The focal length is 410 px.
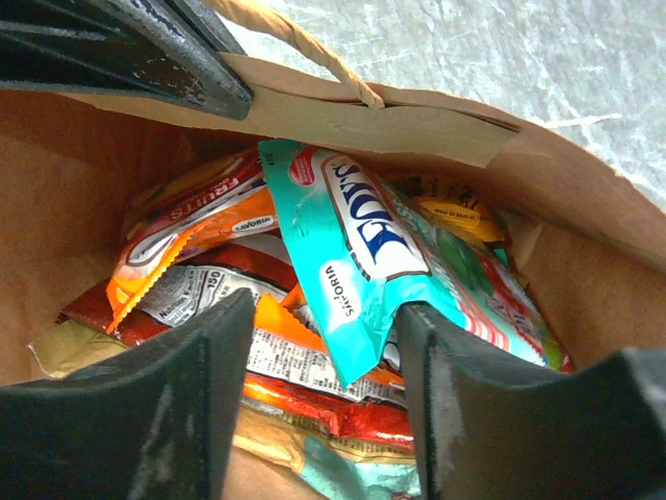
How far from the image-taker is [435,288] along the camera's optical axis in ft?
0.430

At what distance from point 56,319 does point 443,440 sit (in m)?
0.192

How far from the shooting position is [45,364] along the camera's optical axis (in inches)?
6.79

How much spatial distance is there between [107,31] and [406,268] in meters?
0.103

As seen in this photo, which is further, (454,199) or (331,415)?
(454,199)

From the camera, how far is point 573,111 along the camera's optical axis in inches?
15.73

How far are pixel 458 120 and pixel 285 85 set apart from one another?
0.166 ft

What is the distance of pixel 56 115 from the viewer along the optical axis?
20.5 centimetres

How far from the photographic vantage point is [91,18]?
9.2 centimetres

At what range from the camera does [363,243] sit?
147mm

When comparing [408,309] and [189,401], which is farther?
[408,309]

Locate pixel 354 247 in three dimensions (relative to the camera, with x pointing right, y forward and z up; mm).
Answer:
(5, 147, 0)

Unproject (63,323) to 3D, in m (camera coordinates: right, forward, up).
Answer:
(-0.133, 0.195, -0.037)

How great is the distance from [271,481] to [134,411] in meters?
0.165

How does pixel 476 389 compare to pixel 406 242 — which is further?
pixel 406 242

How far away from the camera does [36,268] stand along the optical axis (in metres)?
0.197

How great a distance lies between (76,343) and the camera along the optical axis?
191 millimetres

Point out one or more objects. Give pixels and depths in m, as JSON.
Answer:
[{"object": "teal packet", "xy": [354, 260], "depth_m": 0.145}]
